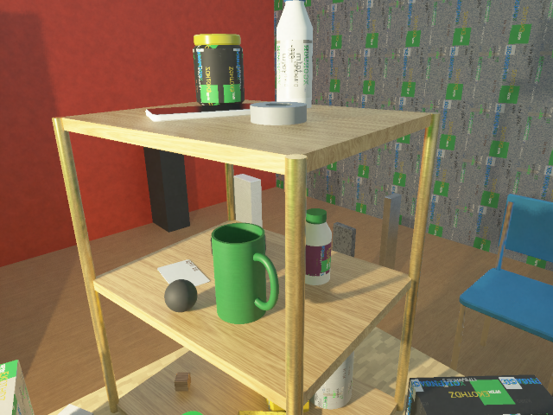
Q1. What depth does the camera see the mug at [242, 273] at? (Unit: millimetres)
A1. 487 mm.

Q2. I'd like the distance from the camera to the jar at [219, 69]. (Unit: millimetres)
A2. 610 mm.

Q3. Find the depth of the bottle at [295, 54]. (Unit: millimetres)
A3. 568 mm.

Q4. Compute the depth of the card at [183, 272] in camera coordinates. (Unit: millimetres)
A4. 634 mm.

